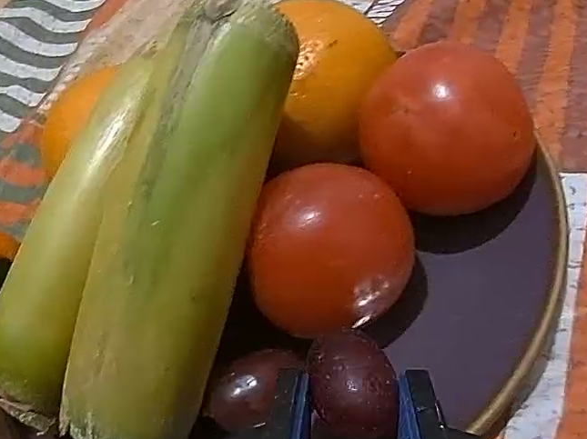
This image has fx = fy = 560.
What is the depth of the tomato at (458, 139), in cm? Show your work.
Actual size ≈ 4.7 cm
Edge pixels: (388, 69), (510, 191)
Apparent size = √((510 - 388)² + (191 - 69)²) = 173 px
Depth = focal length · actual size / apparent size = 560 · 4.7 / 173 = 15.2 cm
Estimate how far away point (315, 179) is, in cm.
13.5
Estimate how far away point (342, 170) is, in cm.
13.8
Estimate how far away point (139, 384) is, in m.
0.116
